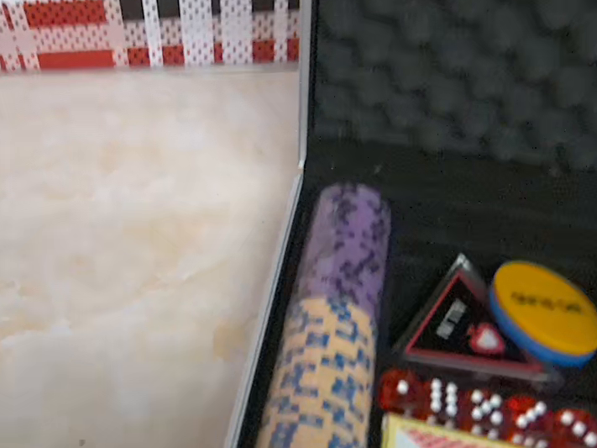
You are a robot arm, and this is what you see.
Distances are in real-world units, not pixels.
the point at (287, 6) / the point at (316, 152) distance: 7.6 inches
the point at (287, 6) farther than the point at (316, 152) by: 5.6 inches
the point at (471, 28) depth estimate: 10.1 inches
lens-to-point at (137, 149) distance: 14.9 inches
